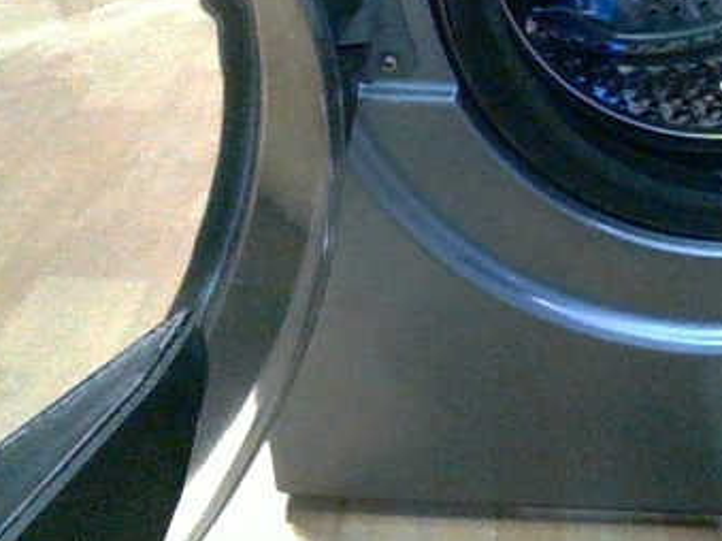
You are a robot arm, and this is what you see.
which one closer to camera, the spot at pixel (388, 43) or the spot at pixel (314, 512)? The spot at pixel (388, 43).
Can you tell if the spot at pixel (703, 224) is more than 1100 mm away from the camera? No.
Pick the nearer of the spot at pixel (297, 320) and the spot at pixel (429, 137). The spot at pixel (297, 320).
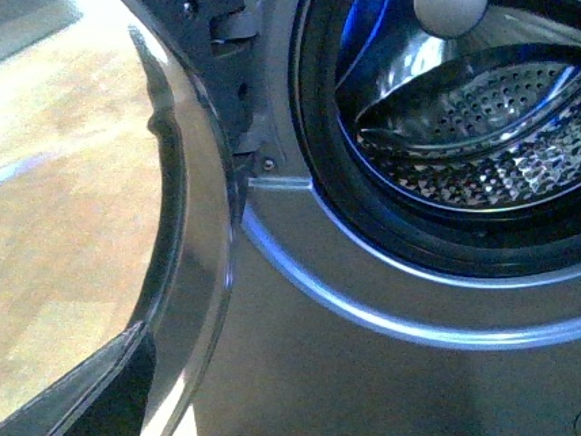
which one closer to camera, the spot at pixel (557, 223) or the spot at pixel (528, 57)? The spot at pixel (557, 223).
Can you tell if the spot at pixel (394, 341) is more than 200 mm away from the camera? Yes.
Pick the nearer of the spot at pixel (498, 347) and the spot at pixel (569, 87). The spot at pixel (498, 347).
